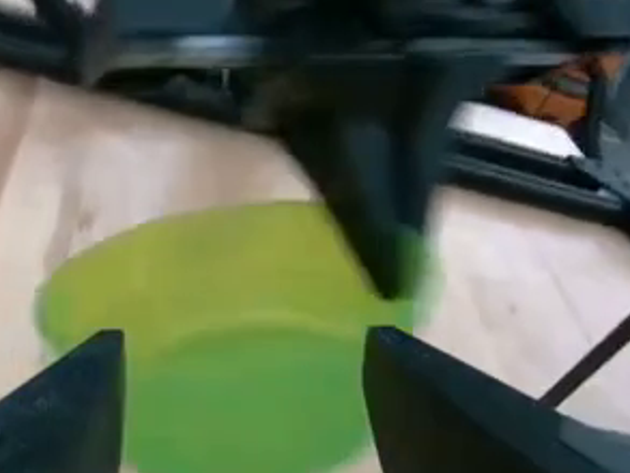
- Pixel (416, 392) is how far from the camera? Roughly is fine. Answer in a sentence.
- The depth is 91 millimeters.
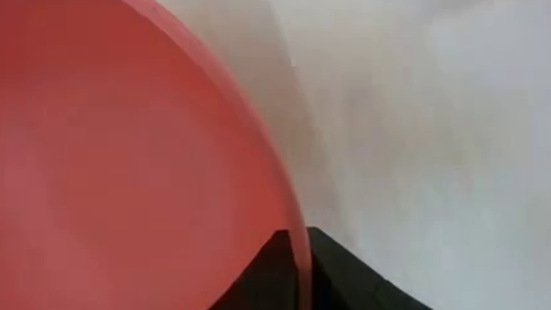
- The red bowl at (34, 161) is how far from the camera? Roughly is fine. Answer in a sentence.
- The depth is 127 millimeters.
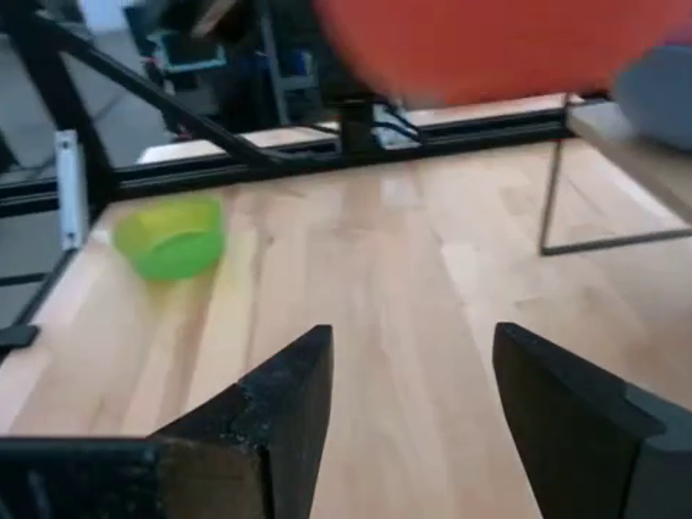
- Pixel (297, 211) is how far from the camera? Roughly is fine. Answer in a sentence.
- The depth is 564 millimeters.
